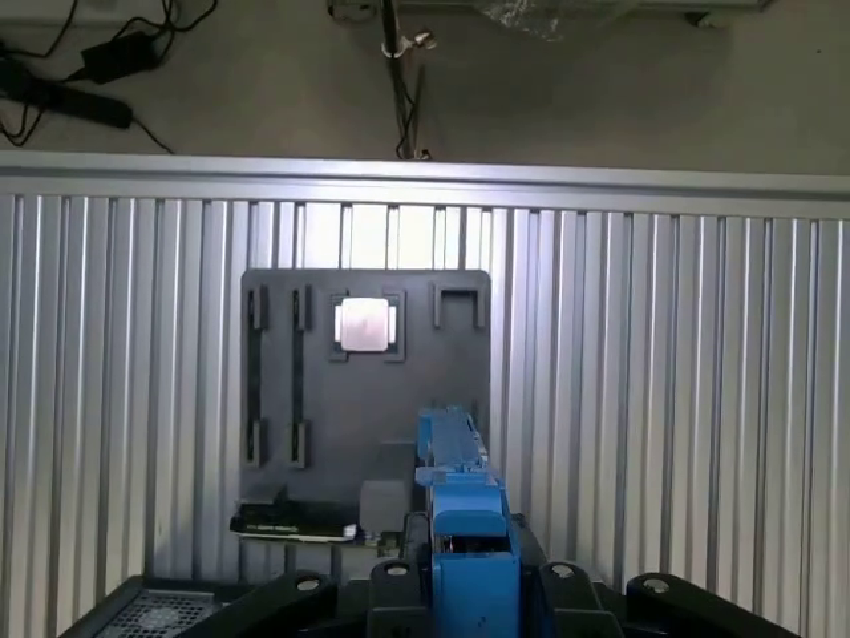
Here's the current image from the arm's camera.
object width the small square silver CPU chip: 5 cm
the small square silver CPU chip depth estimate: 42 cm
